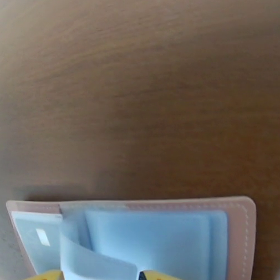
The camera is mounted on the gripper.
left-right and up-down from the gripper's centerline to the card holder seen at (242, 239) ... Right 5 cm, up 2 cm.
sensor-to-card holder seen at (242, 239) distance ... 8 cm.
